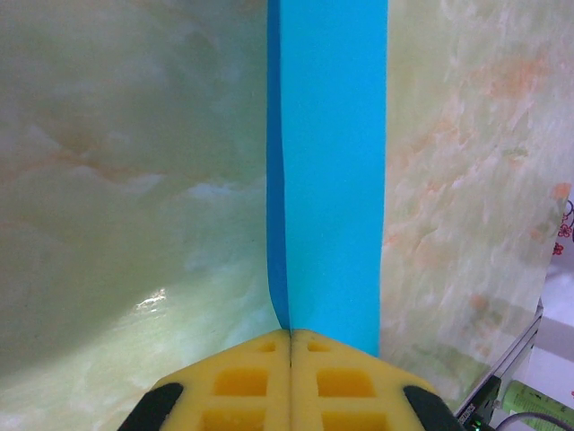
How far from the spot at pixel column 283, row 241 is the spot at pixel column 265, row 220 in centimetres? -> 1.2 centimeters.
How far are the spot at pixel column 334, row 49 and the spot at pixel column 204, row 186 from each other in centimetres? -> 6.3 centimeters.
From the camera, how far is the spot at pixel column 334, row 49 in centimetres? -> 11.7 centimeters.
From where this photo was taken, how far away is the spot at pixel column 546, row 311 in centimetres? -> 58.7 centimeters.
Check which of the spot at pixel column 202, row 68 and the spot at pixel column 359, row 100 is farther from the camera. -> The spot at pixel column 359, row 100.
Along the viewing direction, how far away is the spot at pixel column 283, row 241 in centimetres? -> 11.5 centimeters.
